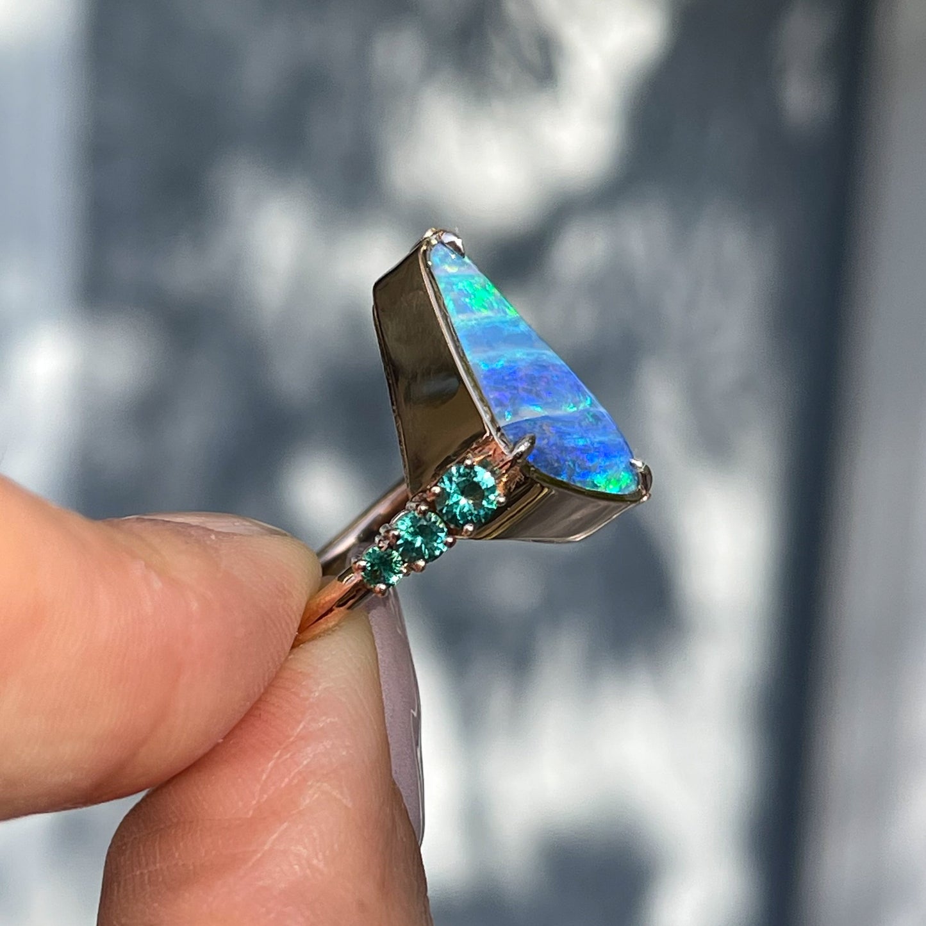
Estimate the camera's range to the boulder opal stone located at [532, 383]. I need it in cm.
8.1 cm
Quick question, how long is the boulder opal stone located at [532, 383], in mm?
17 mm
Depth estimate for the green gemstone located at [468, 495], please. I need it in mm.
79 mm
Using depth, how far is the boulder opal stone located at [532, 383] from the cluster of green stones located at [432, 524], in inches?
0.4 in
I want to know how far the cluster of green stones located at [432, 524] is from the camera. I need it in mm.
82 mm
